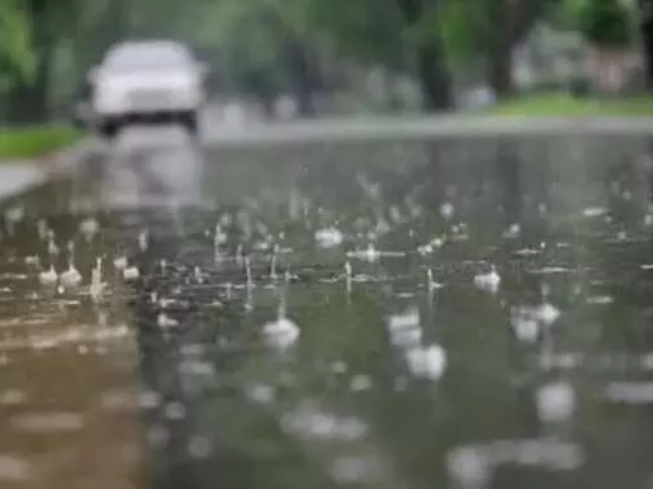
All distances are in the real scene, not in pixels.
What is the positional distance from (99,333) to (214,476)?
260 centimetres

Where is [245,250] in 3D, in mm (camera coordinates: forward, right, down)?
(10418, -467, 33)

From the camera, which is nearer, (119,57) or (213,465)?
(213,465)

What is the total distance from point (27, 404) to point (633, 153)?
17.4 m

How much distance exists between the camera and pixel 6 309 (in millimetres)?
7685

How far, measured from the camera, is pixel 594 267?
340 inches

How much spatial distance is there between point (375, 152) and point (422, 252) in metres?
17.0

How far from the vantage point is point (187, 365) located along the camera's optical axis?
5898mm

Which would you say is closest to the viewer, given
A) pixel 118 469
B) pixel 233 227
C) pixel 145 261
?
pixel 118 469

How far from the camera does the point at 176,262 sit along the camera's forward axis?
9719 mm

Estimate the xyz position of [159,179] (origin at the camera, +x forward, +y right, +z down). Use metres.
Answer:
(20.28, -1.88, -0.73)

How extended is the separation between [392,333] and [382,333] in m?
0.04

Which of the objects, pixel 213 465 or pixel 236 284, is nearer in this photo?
pixel 213 465

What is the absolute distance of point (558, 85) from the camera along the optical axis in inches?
2915

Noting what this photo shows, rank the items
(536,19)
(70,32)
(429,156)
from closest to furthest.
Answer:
(429,156)
(70,32)
(536,19)

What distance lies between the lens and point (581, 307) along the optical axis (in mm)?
7101

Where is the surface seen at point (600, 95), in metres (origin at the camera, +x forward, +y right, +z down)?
(53.02, 8.01, -4.36)

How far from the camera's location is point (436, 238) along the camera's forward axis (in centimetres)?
1072

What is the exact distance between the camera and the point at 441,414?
4.84 meters

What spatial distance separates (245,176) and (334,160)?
4.07 m

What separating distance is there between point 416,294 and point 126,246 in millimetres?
3770

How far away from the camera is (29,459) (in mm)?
4535

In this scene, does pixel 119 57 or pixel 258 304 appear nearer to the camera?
pixel 258 304
